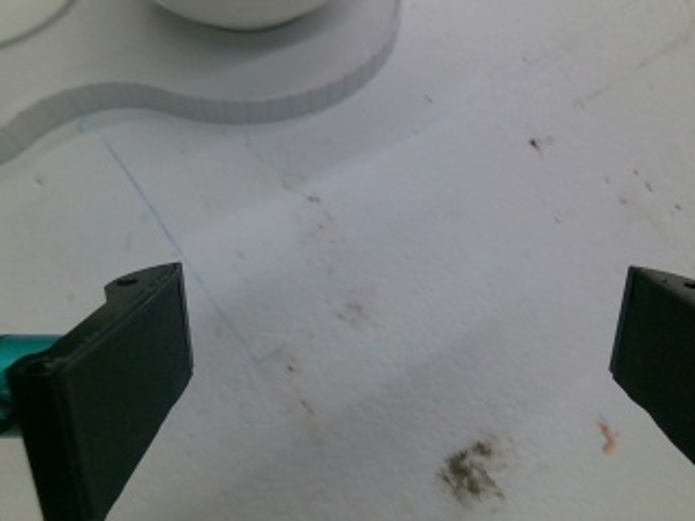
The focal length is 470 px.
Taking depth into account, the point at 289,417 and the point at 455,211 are 11 cm apart.
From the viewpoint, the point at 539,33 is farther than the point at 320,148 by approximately 5 cm.
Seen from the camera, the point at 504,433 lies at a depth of 17 cm.
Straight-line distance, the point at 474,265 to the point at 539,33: 16 cm.
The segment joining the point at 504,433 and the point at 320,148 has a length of 15 cm.
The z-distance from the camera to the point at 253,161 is 22 cm.
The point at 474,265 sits 20 cm from the camera.
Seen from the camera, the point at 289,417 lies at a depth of 17 cm.
